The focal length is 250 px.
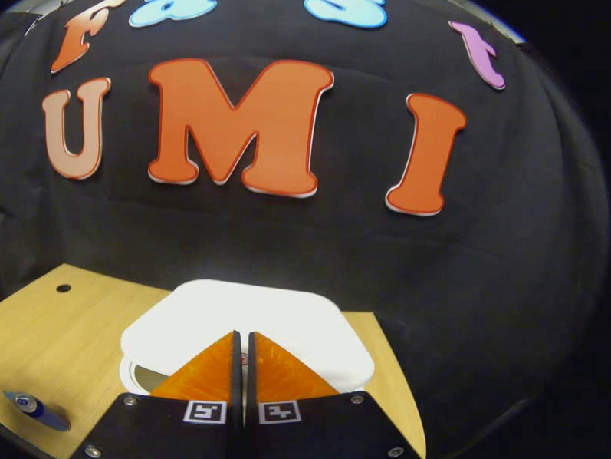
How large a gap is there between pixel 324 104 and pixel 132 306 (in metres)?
0.684

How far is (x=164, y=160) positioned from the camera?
1.369 ft

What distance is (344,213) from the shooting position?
49.8cm

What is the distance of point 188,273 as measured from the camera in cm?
57.1

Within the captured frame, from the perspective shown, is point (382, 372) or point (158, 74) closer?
point (158, 74)

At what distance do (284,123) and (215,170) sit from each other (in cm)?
16.6

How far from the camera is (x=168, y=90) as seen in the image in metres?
0.343

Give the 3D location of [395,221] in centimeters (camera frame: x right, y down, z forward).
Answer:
(19.9, -1.9, 50.8)

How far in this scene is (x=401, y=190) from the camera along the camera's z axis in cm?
47.1

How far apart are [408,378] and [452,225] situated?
57.6 centimetres

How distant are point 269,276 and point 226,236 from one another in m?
0.153

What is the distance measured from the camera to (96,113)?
34.5 centimetres

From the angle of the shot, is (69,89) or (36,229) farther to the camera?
(36,229)

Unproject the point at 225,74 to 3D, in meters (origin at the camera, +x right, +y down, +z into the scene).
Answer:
(-0.121, -0.318, 0.342)

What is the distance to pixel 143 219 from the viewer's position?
1.616 feet

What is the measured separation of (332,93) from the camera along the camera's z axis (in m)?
0.373

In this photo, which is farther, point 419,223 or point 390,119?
point 419,223
